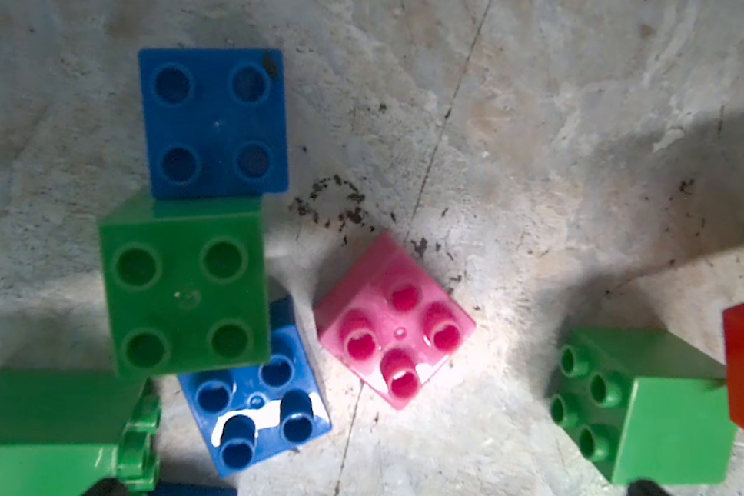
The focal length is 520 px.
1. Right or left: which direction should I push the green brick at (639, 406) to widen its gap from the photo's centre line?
right
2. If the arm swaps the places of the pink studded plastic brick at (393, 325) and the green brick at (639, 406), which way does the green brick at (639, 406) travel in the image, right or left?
left
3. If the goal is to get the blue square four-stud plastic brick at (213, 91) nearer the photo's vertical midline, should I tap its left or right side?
left
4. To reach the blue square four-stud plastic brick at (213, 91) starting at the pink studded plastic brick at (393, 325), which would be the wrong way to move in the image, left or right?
right
